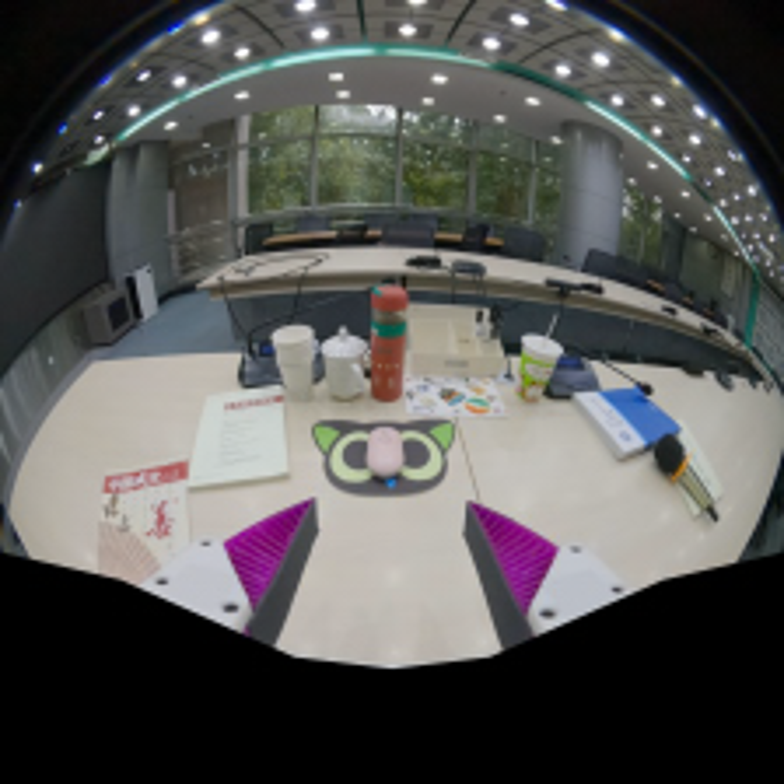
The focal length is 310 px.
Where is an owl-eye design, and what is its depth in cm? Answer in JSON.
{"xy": [344, 446], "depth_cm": 50.6}
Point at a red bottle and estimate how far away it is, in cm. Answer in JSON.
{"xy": [390, 302], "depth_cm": 50.8}
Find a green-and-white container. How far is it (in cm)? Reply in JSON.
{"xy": [540, 355], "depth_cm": 54.7}
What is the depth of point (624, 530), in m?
0.35
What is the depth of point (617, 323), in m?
2.07
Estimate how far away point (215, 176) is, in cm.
330.5
